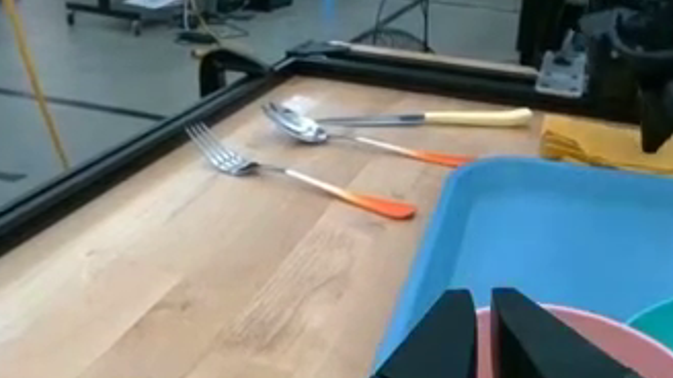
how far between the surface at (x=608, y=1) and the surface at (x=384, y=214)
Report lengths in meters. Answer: Around 0.243 m.
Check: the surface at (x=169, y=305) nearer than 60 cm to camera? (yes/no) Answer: yes
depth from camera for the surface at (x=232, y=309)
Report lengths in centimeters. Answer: The surface at (x=232, y=309) sits about 38.4 cm away.
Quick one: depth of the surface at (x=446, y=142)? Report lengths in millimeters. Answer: The depth is 610 mm.
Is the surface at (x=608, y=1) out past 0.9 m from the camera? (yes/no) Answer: no
